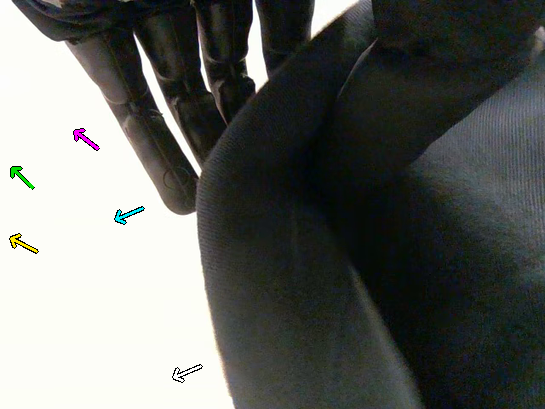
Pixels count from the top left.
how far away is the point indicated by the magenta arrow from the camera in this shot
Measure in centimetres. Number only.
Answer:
64.1
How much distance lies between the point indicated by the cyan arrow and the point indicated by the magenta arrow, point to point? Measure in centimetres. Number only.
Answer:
18.6
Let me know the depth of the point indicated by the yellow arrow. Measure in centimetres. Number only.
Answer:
59.8
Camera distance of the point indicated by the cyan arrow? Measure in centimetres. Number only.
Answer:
66.5
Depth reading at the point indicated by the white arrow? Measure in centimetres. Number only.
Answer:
69.8
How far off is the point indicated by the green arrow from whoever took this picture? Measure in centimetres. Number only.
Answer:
60.1
